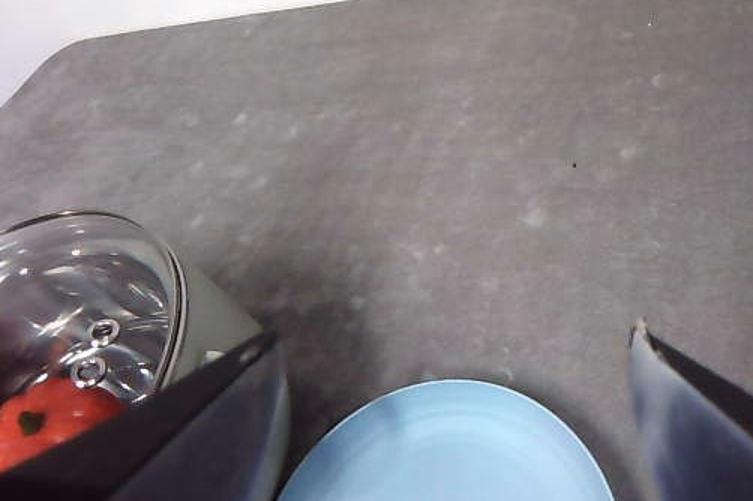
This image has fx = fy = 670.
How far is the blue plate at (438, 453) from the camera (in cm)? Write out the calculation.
Real size ≈ 17.7 cm
Opposite edges: (291, 478), (603, 478)
Size in the image = 603 - 291 = 312 px
Depth = focal length × real size / size in the image = 670 × 17.7 / 312 = 38.0 cm
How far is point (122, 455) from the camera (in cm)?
8.1
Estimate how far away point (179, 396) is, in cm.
9.6
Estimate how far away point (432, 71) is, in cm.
65.6
